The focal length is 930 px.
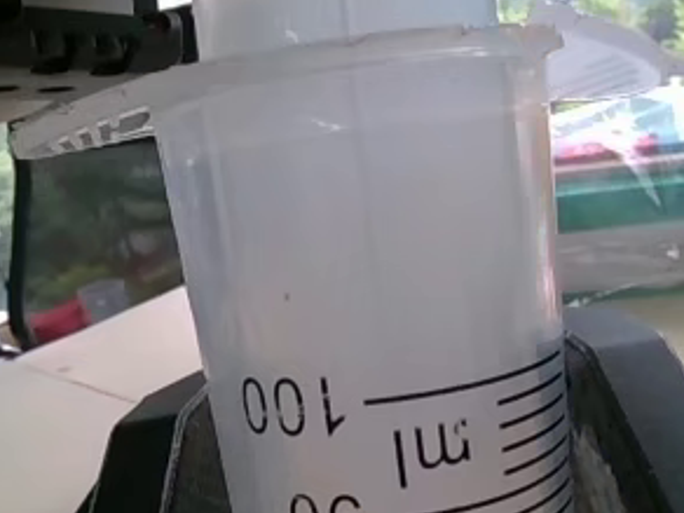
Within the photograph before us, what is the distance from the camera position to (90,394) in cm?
53.0

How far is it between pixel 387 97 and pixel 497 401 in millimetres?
26

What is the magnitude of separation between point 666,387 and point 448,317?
0.02 metres

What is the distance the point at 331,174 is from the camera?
0.242ft

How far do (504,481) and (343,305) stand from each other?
0.065ft

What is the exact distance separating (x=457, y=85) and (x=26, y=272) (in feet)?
3.88

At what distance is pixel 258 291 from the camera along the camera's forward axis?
0.08 metres

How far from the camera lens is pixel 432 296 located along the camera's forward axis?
0.243 ft

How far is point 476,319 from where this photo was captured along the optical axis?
0.07 meters

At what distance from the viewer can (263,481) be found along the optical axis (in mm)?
78

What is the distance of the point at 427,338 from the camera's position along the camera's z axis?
0.07m

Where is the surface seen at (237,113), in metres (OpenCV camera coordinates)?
(-0.008, -0.011, 0.074)

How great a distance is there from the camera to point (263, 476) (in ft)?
0.26

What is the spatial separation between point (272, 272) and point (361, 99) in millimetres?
15

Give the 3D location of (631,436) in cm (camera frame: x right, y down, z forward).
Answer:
(2.2, 1.4, 7.0)

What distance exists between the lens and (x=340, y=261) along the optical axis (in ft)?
0.24

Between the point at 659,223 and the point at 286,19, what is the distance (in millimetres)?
455

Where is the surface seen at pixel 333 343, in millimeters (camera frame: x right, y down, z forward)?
(-1, 7, 74)
